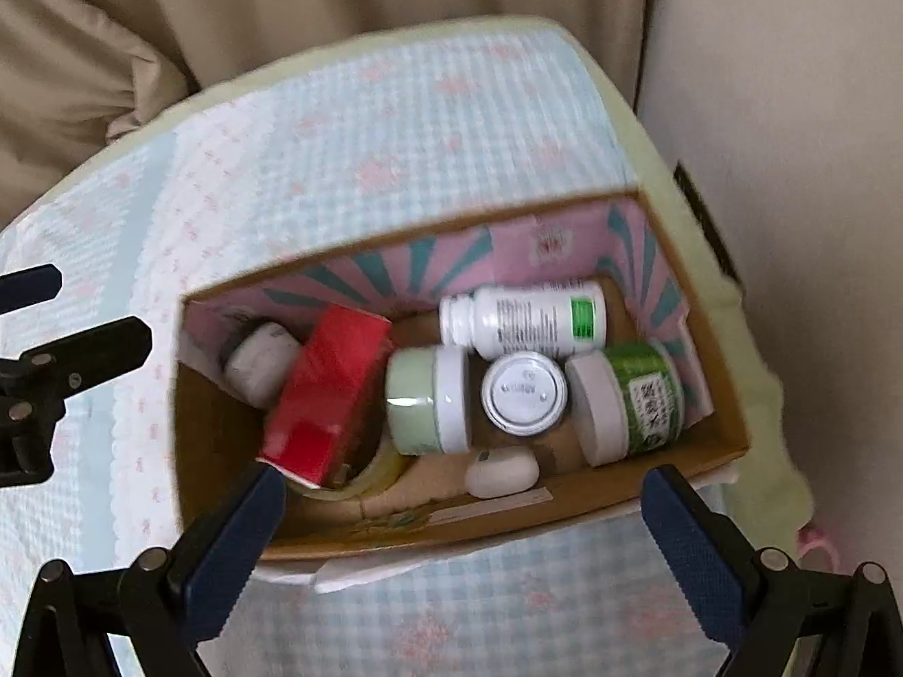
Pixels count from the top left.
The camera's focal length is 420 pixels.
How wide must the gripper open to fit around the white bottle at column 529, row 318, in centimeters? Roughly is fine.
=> Around 4 centimeters, I'd say.
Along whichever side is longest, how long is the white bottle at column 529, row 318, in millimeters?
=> 107 millimeters, roughly.
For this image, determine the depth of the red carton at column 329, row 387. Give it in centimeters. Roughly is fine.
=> About 22 centimeters.
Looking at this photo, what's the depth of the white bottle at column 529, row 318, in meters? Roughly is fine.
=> Its depth is about 0.26 meters.
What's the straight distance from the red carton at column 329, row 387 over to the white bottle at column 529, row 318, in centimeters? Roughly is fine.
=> roughly 13 centimeters
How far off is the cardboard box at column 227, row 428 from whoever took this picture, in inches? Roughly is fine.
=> It's roughly 10 inches from the lens.
